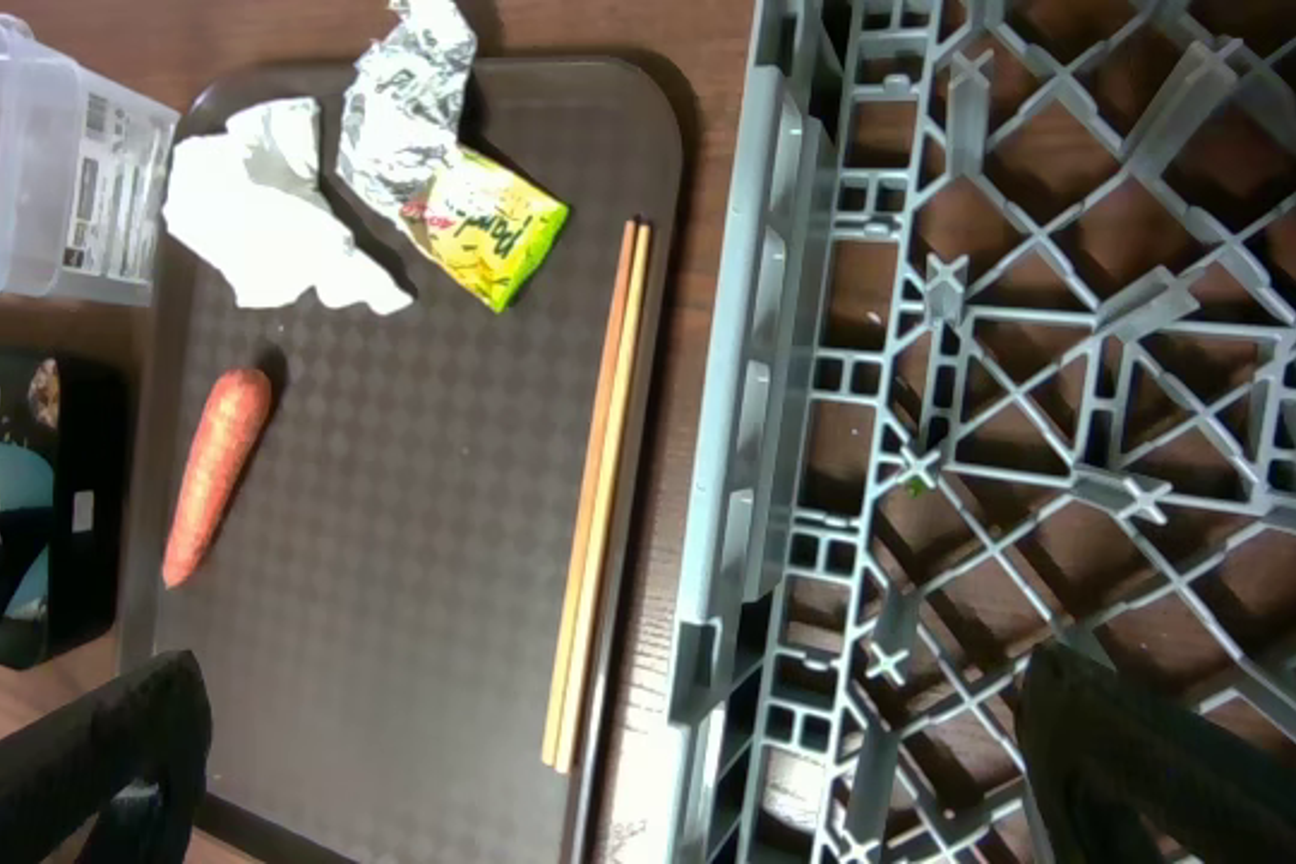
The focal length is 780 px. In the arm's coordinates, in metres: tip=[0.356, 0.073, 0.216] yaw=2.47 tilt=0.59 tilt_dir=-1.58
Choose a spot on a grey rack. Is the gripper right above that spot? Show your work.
Grey rack: pixel (776, 543)
Where the gripper would land: (840, 539)
Gap right in the picture ≈ -0.021 m
Gap up in the picture ≈ -0.001 m
Picture right, in the arm's axes = (cos(yaw), sin(yaw)) = (cos(2.47), sin(2.47)) = (-0.783, 0.622)
Picture up, in the arm's axes = (-sin(yaw), cos(yaw)) = (-0.622, -0.783)
Move = gap right × picture right + gap up × picture up = -0.021 × (-0.783, 0.622) + (-0.001) × (-0.622, -0.783) = (0.017, -0.012) m
Goal = tip + move = (0.356, 0.073) + (0.017, -0.012) = (0.373, 0.061) m
Distance to move = √(0.017² + (-0.012)²) = 0.021 m
Lined up (within 0.02 m)? 0.021 ≥ 0.02, so no
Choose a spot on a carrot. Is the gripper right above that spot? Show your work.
Carrot: pixel (236, 409)
Where the gripper would land: (840, 539)
Gap right in the picture ≈ -0.292 m
Gap up in the picture ≈ 0.052 m
Picture right, in the arm's axes = (cos(yaw), sin(yaw)) = (cos(2.47), sin(2.47)) = (-0.783, 0.622)
Picture up, in the arm's axes = (-sin(yaw), cos(yaw)) = (-0.622, -0.783)
Move = gap right × picture right + gap up × picture up = -0.292 × (-0.783, 0.622) + 0.052 × (-0.622, -0.783) = (0.196, -0.222) m
Goal = tip + move = (0.356, 0.073) + (0.196, -0.222) = (0.552, -0.149) m
Distance to move = √(0.196² + (-0.222)²) = 0.296 m
Lined up (within 0.02 m)? 0.296 ≥ 0.02, so no
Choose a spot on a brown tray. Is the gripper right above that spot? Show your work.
Brown tray: pixel (366, 613)
Where the gripper would land: (840, 539)
Gap right in the picture ≈ -0.230 m
Gap up in the picture ≈ -0.050 m
Picture right, in the arm's axes = (cos(yaw), sin(yaw)) = (cos(2.47), sin(2.47)) = (-0.783, 0.622)
Picture up, in the arm's axes = (-sin(yaw), cos(yaw)) = (-0.622, -0.783)
Move = gap right × picture right + gap up × picture up = -0.230 × (-0.783, 0.622) + (-0.050) × (-0.622, -0.783) = (0.211, -0.104) m
Goal = tip + move = (0.356, 0.073) + (0.211, -0.104) = (0.567, -0.031) m
Distance to move = √(0.211² + (-0.104)²) = 0.235 m
Lined up (within 0.02 m)? 0.235 ≥ 0.02, so no
